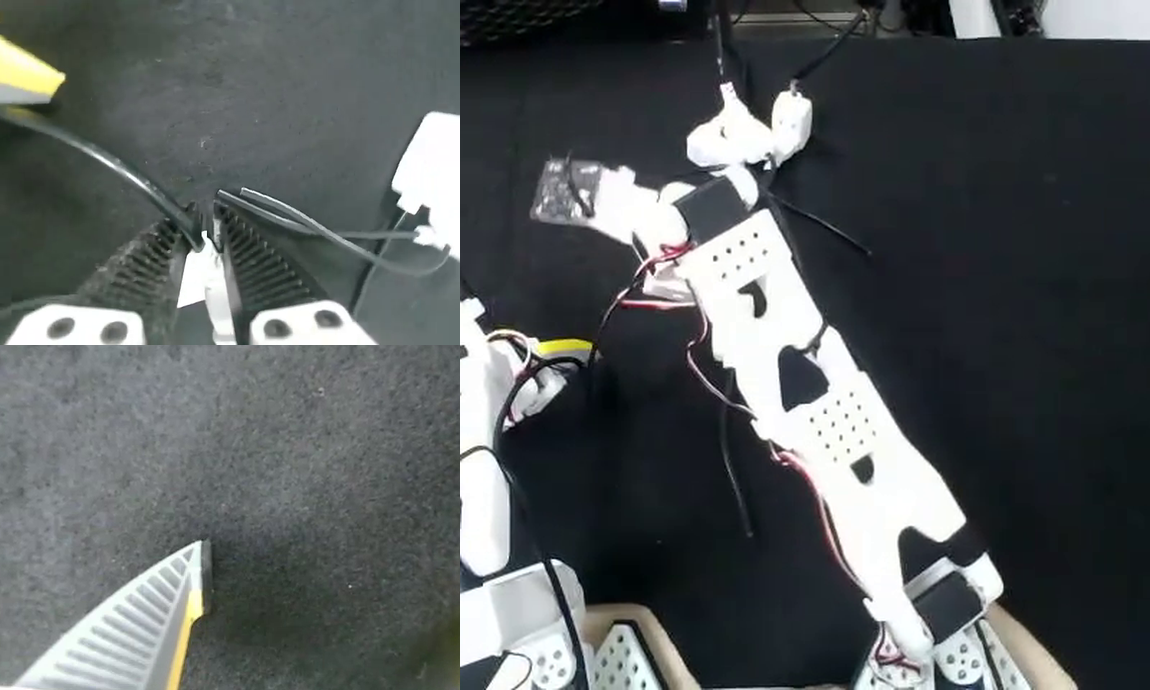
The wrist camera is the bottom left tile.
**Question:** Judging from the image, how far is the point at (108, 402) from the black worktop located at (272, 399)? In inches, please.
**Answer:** Somewhere around 1.5 inches.

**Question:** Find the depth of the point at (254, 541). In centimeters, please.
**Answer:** It's about 11.5 centimeters away.

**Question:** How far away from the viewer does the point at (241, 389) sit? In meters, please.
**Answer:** That's 0.107 meters.

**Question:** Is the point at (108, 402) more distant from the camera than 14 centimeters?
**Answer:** no

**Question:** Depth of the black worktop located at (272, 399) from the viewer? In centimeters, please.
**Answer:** Approximately 10.8 centimeters.

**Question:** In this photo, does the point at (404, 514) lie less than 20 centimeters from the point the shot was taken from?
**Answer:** yes

